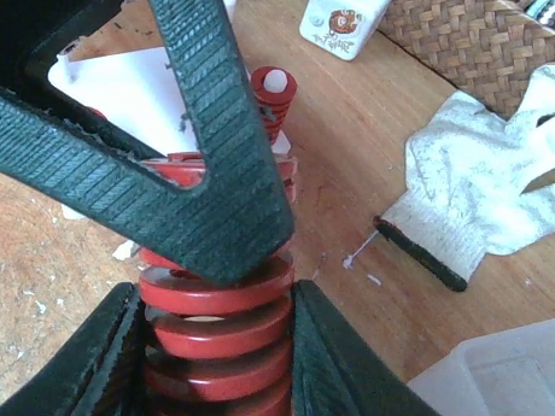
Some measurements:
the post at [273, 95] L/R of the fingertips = right
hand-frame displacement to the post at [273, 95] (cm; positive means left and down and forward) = [-3.2, 3.3, 20.2]
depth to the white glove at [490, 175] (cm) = 33.8
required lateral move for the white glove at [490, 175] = right
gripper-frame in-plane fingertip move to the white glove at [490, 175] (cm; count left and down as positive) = [-19.6, 10.2]
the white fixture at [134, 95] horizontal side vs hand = left
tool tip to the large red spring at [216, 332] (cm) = 1.9
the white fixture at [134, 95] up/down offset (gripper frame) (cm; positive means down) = 5.1
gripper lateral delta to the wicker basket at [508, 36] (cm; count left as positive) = -22.0
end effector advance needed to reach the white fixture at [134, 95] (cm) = 24.9
